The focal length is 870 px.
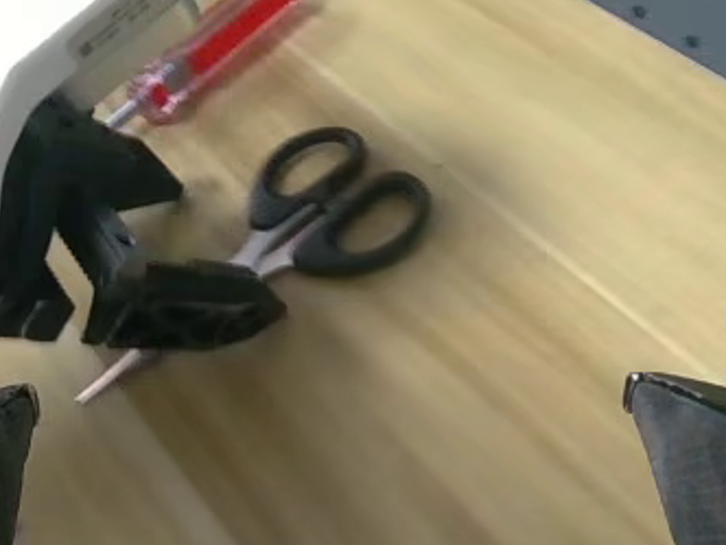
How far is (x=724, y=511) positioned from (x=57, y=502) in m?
0.227

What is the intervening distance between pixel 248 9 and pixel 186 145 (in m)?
0.061

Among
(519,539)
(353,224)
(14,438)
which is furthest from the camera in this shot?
(353,224)

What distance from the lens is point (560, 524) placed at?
24.9 cm

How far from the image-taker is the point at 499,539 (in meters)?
0.248

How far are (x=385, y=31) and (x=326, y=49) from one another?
26 millimetres

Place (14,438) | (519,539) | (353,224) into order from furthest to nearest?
1. (353,224)
2. (519,539)
3. (14,438)

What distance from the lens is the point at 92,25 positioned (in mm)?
206

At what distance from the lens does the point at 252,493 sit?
0.860 ft

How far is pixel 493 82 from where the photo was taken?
1.153 ft

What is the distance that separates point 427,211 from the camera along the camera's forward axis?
312mm

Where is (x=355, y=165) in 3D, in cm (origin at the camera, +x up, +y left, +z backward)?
(3.9, 0.4, -32.5)

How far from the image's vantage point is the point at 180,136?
0.355 metres

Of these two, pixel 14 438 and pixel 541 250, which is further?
pixel 541 250

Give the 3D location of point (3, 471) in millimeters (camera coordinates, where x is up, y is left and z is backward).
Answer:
(-22, 39, -88)

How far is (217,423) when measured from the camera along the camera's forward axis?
27.6 cm

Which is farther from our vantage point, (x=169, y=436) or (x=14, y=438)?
(x=169, y=436)

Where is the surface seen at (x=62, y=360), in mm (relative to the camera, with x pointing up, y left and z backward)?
(-31, 107, -296)

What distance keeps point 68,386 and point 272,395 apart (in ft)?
0.239

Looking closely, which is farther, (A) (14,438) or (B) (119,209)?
(B) (119,209)

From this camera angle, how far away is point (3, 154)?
20.3cm

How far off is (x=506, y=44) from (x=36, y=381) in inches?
8.92
